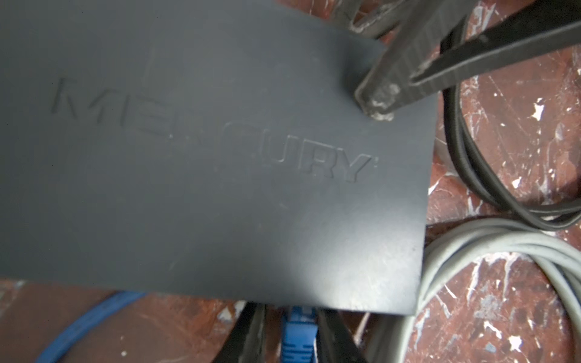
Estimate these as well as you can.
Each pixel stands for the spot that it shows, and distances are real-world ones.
- the point at column 402, row 30 ↔ the point at column 152, row 120 distance: 8.5 centimetres
- camera distance difference the point at column 443, row 182 vs the point at column 152, row 120: 5.0 centimetres
- depth to the point at column 155, row 160: 7.0 centimetres
- range the point at column 512, row 135 to the point at column 443, row 182: 6.2 centimetres
- the point at column 402, row 30 distance to camera: 6.1 centimetres
- the point at column 393, row 276 camera distance: 8.4 centimetres
